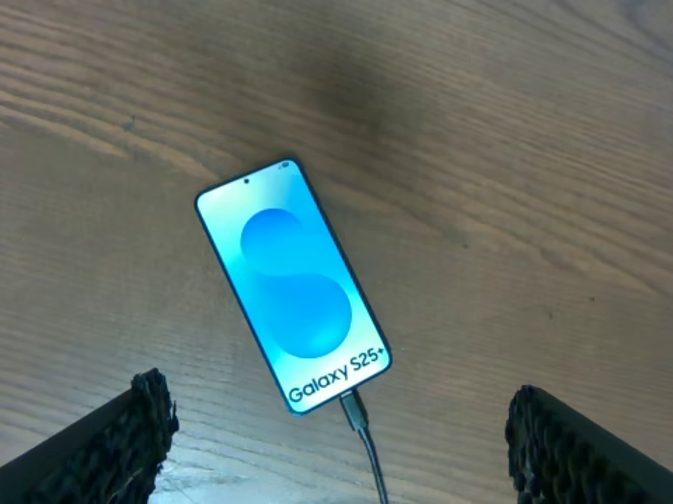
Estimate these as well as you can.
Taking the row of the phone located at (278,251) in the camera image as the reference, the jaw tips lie below it.
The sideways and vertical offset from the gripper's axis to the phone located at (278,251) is 4.1 centimetres left and 5.9 centimetres down.
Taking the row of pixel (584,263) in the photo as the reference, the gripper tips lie below it.
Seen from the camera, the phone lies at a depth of 30.1 centimetres.
